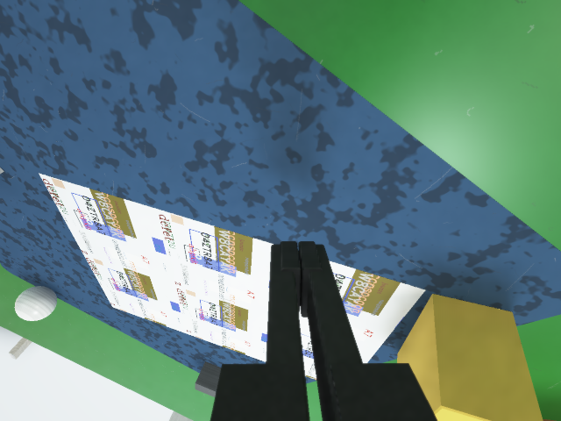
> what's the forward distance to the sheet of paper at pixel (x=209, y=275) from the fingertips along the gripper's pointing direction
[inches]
3.9 inches
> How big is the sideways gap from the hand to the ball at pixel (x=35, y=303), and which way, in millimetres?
308 millimetres to the left
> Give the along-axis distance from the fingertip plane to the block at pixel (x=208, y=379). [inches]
6.9 inches
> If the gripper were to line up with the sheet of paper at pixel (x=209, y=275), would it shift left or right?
left
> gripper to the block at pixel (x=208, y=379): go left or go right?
left
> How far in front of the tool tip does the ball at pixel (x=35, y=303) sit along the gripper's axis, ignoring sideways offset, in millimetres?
189 millimetres
